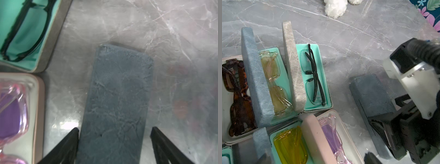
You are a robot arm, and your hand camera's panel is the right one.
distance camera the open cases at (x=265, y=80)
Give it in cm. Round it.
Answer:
20
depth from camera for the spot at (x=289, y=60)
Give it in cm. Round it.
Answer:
22
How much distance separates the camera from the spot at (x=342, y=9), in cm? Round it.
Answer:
40
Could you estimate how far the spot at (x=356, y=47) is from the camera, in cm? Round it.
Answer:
39
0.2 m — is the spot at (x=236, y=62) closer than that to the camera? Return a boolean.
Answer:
False
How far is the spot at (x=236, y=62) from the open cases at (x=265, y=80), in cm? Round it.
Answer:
12
